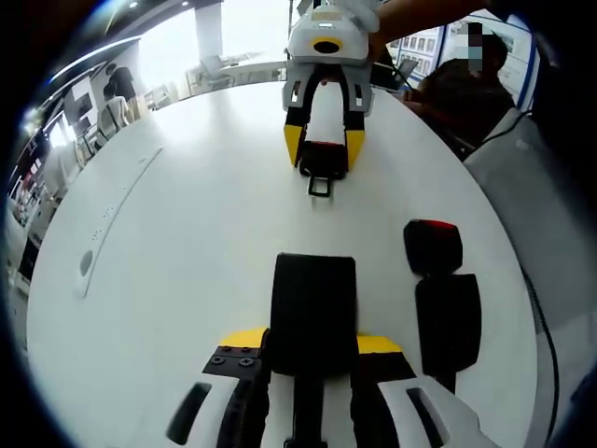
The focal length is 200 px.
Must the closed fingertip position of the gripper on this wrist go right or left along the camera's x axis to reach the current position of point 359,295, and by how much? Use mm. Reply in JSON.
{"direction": "right", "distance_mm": 35}

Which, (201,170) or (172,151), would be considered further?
(172,151)

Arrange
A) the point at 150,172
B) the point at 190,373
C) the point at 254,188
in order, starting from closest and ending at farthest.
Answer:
the point at 190,373, the point at 254,188, the point at 150,172

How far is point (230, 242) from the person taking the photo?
165 mm

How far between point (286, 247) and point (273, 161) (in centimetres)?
12.4

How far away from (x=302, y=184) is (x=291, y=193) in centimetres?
1.8

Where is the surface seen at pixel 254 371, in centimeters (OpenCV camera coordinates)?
(-2.1, 5.3, 6.3)

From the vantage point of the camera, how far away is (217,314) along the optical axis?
0.13 m

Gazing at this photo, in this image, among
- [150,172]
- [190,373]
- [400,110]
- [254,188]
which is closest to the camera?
[190,373]

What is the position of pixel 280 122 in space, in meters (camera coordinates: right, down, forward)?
(-0.047, -0.198, 0.295)

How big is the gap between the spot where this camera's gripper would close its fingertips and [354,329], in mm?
29

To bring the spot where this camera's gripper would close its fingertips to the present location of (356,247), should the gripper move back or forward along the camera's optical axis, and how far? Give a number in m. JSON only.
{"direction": "forward", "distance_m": 0.049}

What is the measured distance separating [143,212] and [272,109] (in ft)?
1.01

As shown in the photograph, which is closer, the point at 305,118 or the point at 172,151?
the point at 305,118

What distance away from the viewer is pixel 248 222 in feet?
0.58

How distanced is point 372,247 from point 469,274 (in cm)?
9.0

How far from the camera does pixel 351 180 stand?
21.2 cm

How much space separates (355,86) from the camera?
0.541 feet

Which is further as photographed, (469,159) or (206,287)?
(469,159)

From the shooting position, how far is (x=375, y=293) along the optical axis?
142mm

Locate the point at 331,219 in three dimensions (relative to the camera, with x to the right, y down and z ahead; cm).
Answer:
(2.2, -1.7, 18.0)

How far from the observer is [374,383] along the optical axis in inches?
2.21

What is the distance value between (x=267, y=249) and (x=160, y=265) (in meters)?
0.11

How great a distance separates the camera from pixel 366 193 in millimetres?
200

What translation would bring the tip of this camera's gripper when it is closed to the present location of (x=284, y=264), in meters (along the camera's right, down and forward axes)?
(-0.017, -0.043, 0.002)

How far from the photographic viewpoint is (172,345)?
11.2cm

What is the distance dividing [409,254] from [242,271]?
138mm
